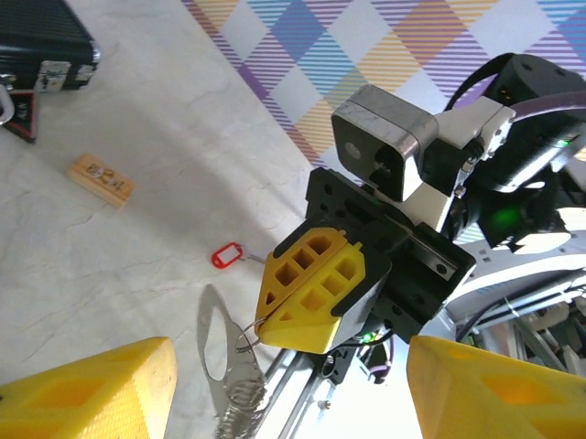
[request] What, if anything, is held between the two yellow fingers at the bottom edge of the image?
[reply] Nothing
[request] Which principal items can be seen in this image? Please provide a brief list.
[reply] Robot arm, yellow gripper fingers, black case, wooden block, red tag, metal wire object, checkered cloth
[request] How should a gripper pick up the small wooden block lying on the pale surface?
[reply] Grasp it gently across its narrower sides from above
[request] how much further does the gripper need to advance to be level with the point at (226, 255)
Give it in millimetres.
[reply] about 304 mm
